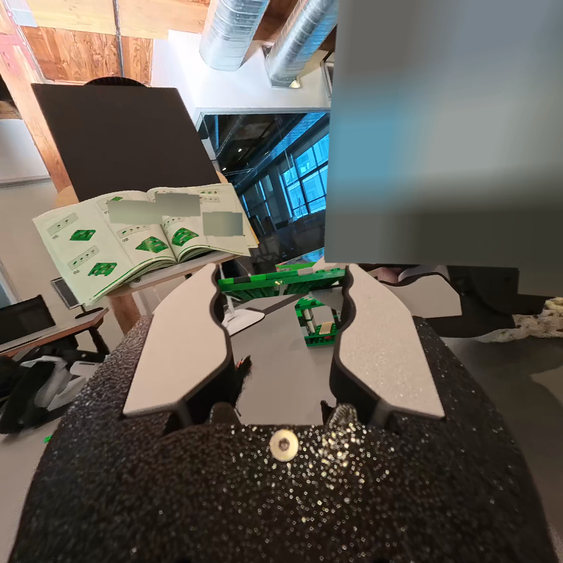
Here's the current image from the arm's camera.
Depth estimate for the point at (40, 286), please. Answer: Approximately 9.5 ft.
Estimate depth: the point at (7, 240). Answer: Approximately 9.1 ft.
For this image, determine the depth of the point at (20, 288). Answer: Approximately 9.2 ft.
Between the point at (266, 124) and the point at (225, 462), which is nearer the lens? Answer: The point at (225, 462).
Compute the norm of the vector from the point at (225, 462) to the point at (7, 240). Answer: Approximately 13.9 ft.
How far does the camera sit from the point at (94, 64)? Answer: Approximately 9.3 ft.
depth of the point at (31, 181) Answer: Approximately 9.5 ft.
how far is it the point at (94, 64) to the point at (266, 124) Answer: Approximately 8.4 ft.
